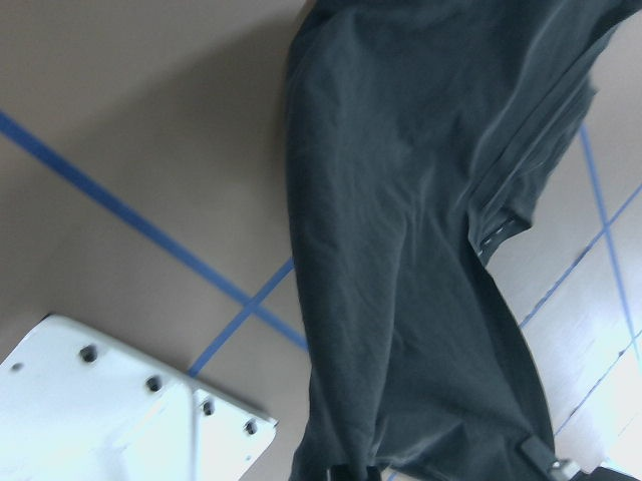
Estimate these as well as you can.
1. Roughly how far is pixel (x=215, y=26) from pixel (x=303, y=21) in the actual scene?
Roughly 5.6 cm in a straight line.
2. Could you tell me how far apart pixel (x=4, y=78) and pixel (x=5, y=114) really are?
Straight line: 1.9 cm.
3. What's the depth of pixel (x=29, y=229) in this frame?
Roughly 27.8 cm from the viewpoint.
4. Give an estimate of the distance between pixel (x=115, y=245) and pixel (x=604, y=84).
The distance is about 52.1 cm.
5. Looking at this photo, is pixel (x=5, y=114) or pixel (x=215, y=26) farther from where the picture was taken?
Pixel (x=215, y=26) is farther.
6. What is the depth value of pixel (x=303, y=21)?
Close to 30.0 cm.
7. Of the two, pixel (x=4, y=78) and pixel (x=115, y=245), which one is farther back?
Pixel (x=115, y=245) lies farther out.
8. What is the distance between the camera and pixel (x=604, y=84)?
51.0 cm or so.
